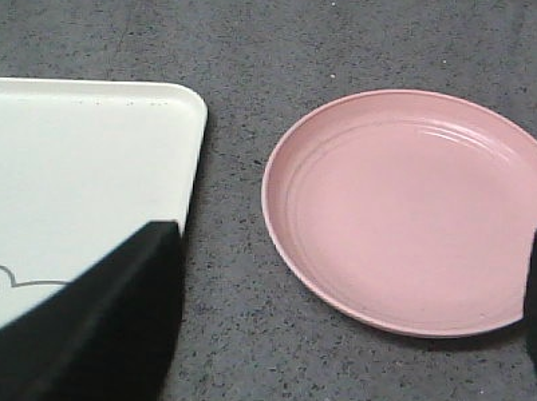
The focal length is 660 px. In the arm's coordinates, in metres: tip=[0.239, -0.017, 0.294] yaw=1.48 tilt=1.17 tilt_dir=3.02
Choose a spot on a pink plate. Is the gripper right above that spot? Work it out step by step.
Pink plate: at (406, 199)
Spot straight below the gripper: below the picture
Gap right in the picture ≈ 0.054 m
Gap up in the picture ≈ 0.204 m
Picture right, in the arm's axes = (cos(yaw), sin(yaw)) = (cos(1.48), sin(1.48)) = (0.091, 0.996)
Picture up, in the arm's axes = (-sin(yaw), cos(yaw)) = (-0.996, 0.091)
Move = gap right × picture right + gap up × picture up = 0.054 × (0.091, 0.996) + 0.204 × (-0.996, 0.091) = (-0.198, 0.072) m
Goal = tip + move = (0.239, -0.017) + (-0.198, 0.072) = (0.041, 0.055) m
Distance to move = √((-0.198)² + 0.072²) = 0.211 m
Lined up (within 0.02 m)? 0.211 ≥ 0.02, so no
